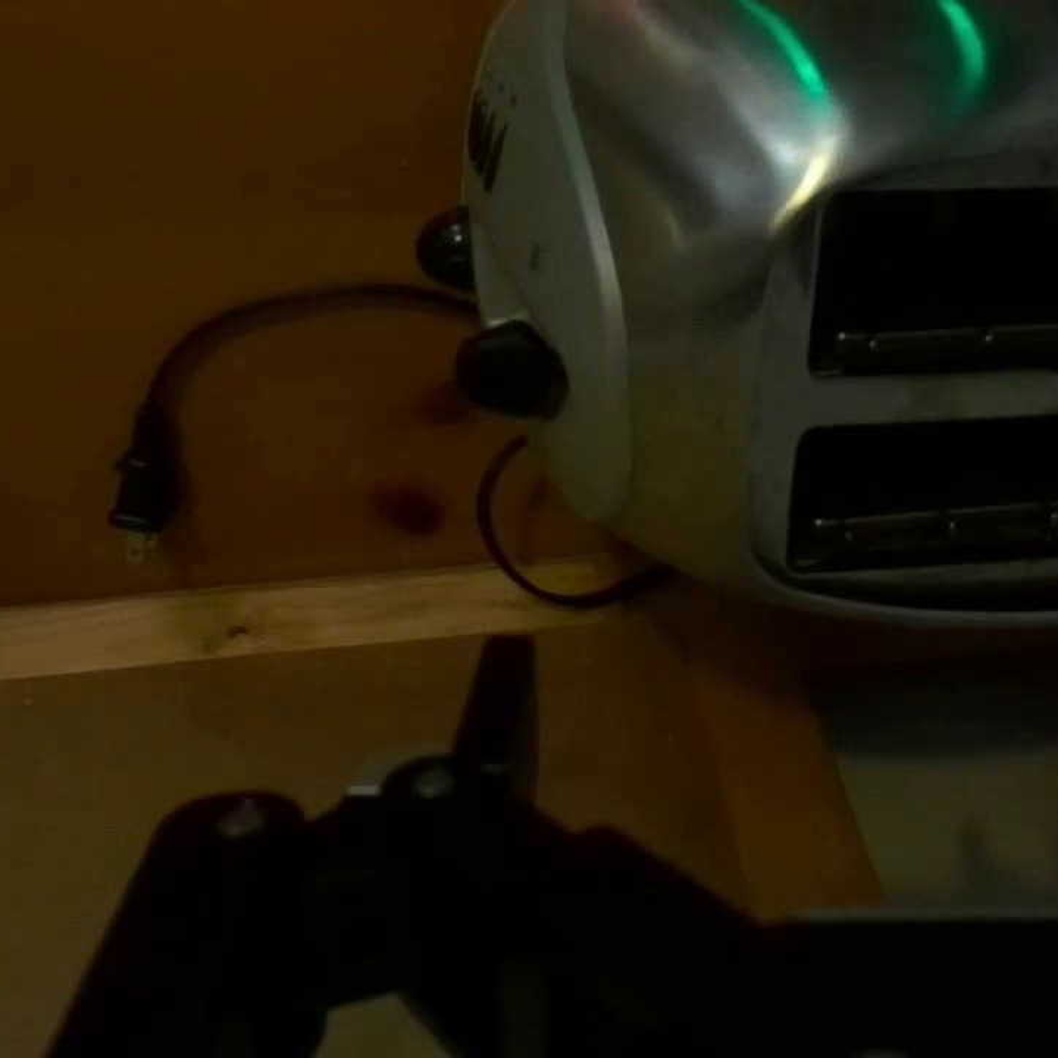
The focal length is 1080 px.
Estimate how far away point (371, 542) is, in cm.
46.0
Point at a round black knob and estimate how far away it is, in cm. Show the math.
Pixel: (513, 379)
Opposite edges: (456, 369), (563, 369)
Apparent size = 563 - 456 = 107 px
Actual size ≈ 2.5 cm
Distance = focal length * actual size / apparent size = 1080 * 2.5 / 107 = 25.2 cm
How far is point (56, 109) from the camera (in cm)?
34.4
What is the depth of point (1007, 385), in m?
0.240
